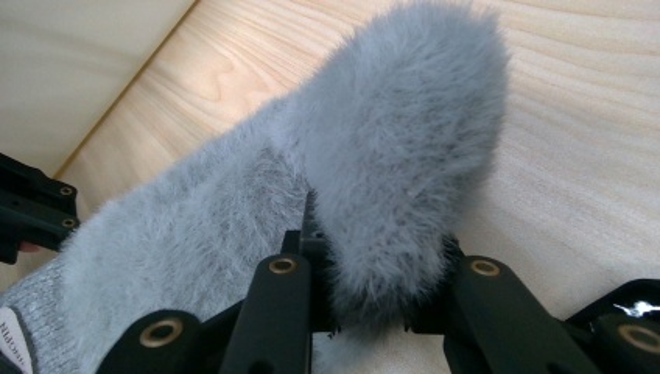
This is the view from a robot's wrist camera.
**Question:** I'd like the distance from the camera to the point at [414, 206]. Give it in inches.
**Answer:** 2.9 in

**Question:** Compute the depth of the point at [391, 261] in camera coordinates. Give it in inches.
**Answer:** 2.9 in

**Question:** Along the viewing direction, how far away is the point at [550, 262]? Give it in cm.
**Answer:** 11.3 cm

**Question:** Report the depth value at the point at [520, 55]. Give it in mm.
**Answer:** 143 mm

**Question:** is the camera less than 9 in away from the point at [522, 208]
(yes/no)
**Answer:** yes

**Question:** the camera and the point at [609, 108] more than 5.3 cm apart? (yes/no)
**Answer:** yes

